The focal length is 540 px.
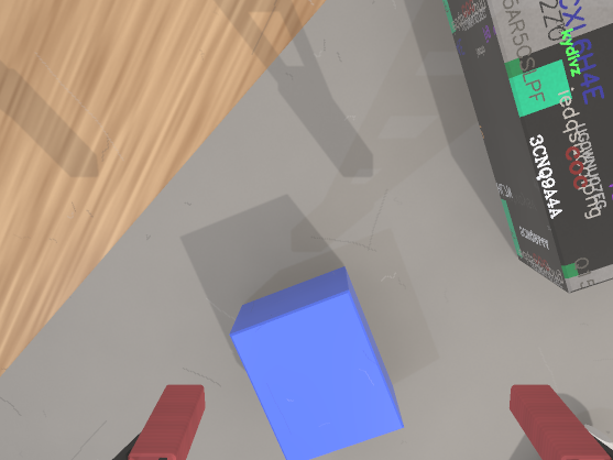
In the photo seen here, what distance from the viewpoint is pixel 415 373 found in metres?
0.21

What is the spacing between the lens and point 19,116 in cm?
19.4

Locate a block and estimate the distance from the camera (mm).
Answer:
(316, 368), 176 mm

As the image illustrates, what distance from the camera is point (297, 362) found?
0.577 ft

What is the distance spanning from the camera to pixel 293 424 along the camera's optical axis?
0.590 ft

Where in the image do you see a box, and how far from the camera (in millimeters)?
(581, 96), 147 millimeters

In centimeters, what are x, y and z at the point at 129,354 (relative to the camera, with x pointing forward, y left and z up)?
(21.0, 6.9, -4.9)

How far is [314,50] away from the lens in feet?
0.61

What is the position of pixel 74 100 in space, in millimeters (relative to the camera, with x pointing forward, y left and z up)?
(193, 83, 46)

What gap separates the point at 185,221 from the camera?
0.20 m

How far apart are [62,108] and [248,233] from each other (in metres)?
0.08

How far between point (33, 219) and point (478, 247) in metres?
0.17

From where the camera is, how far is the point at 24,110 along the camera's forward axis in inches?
7.63

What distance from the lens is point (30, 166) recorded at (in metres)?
0.20

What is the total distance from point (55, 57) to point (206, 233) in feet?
0.27

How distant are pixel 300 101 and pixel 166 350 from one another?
0.11 metres
